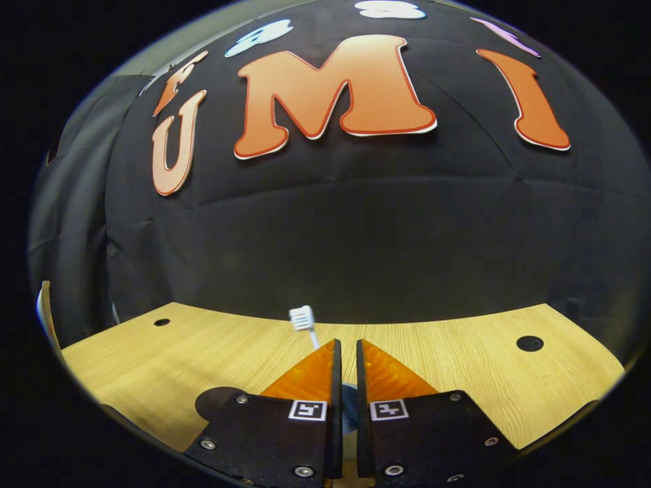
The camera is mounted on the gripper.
point x=215, y=278 or point x=395, y=230 nearer to camera
point x=395, y=230
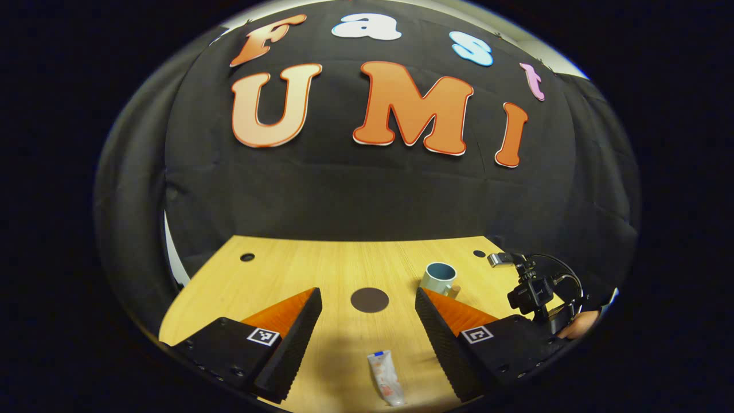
point x=326, y=334 or point x=274, y=129 nearer to camera
point x=326, y=334
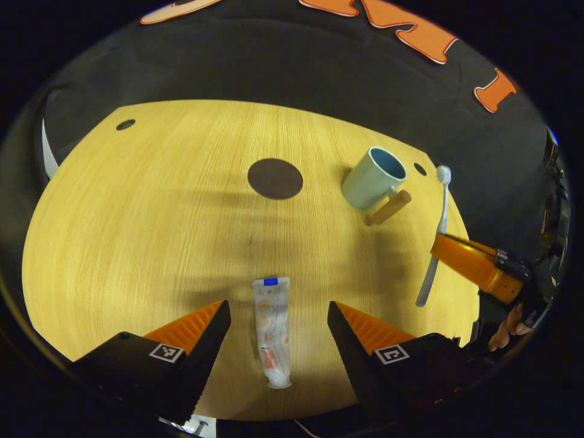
point x=192, y=283 or point x=365, y=168 nearer to camera
point x=192, y=283
